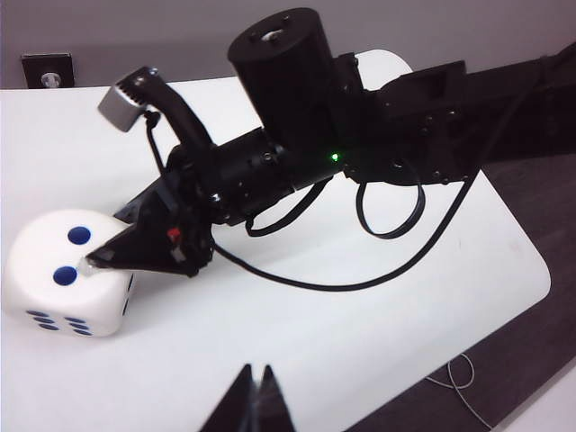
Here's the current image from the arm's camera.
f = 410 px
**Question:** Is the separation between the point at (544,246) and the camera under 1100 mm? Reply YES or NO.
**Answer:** NO

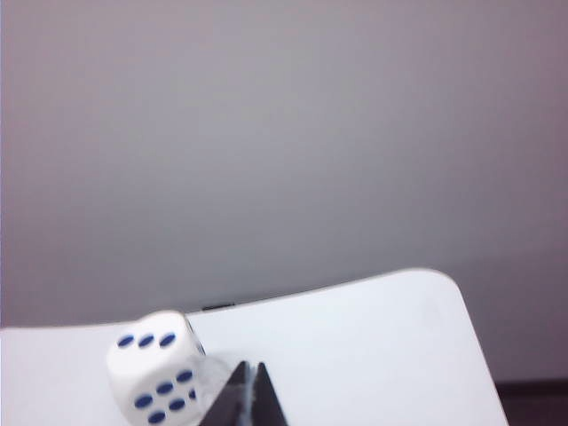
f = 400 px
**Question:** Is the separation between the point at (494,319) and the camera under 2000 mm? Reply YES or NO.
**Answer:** YES

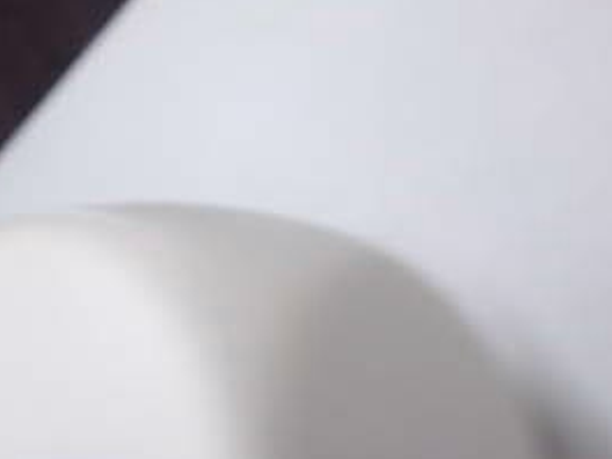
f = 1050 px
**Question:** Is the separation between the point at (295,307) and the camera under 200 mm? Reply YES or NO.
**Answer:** YES

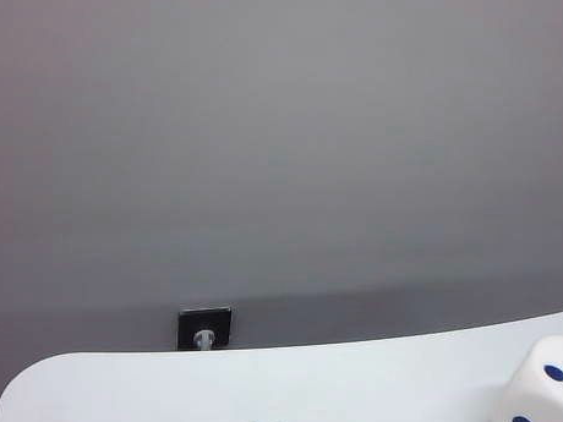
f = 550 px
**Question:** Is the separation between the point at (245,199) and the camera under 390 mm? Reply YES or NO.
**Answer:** NO

